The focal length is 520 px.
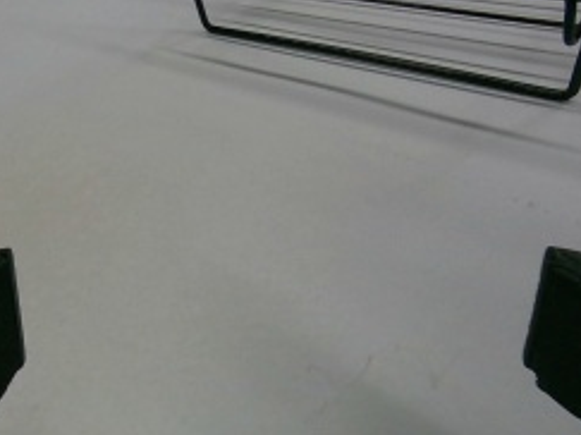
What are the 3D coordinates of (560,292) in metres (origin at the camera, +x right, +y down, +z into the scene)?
(0.042, 0.012, 0.086)

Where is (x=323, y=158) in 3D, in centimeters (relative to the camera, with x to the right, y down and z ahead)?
(1.3, -2.4, 22.0)

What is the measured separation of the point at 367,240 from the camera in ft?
0.617

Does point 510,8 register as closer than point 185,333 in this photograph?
No

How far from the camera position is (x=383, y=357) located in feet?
0.517

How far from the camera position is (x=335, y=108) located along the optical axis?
24.3 cm

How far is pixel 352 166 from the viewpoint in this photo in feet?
0.705

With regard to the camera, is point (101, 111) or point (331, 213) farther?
point (101, 111)

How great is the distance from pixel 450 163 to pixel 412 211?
0.028 meters

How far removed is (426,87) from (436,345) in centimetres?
12.9

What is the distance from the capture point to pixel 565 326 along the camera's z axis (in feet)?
0.283

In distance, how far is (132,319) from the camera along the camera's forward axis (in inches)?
7.01

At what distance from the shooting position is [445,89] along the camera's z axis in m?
0.239

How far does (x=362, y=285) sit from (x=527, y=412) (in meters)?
0.058

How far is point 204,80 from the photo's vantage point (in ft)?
0.908

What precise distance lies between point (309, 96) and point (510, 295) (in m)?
0.131

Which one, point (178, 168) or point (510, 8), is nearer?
point (178, 168)
